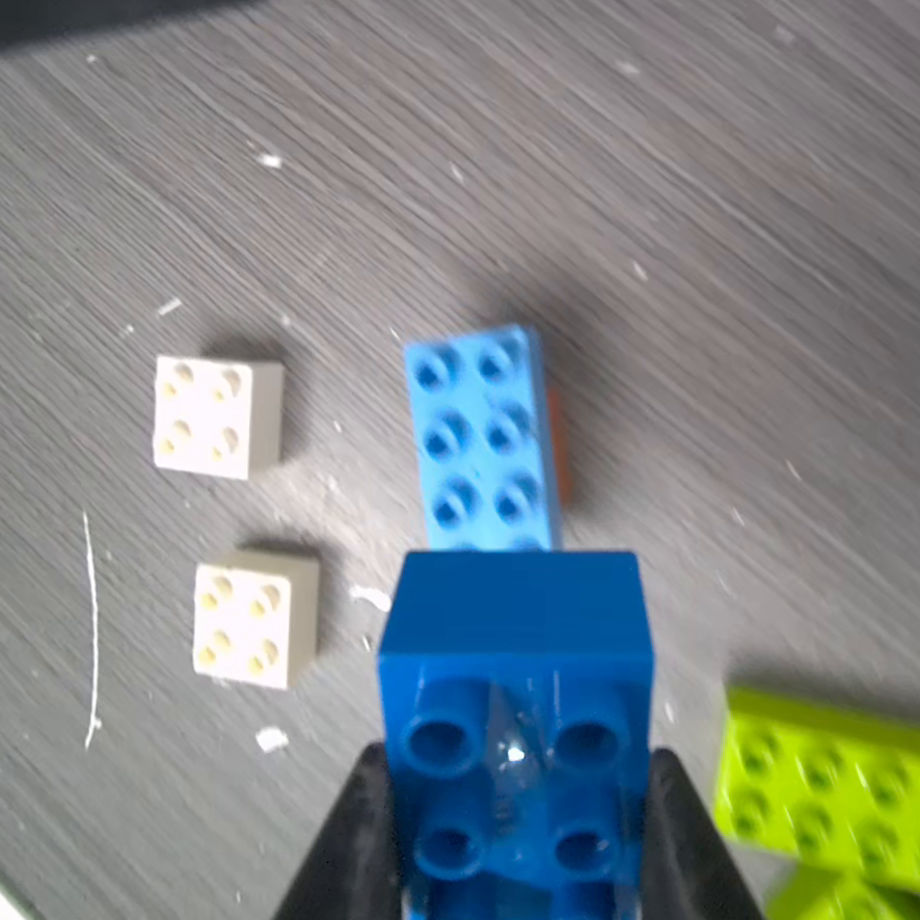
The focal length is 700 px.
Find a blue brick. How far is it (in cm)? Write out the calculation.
Pixel: (513, 649)
Edges: (391, 776), (646, 776)
Size in the image = 646 - 391 = 255 px
Actual size ≈ 2.9 cm
Depth = focal length × actual size / size in the image = 700 × 2.9 / 255 = 8.0 cm
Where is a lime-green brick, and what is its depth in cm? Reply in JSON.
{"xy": [853, 791], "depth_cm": 17.8}
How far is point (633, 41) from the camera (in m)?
0.196
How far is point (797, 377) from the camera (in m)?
0.193
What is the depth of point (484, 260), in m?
0.207
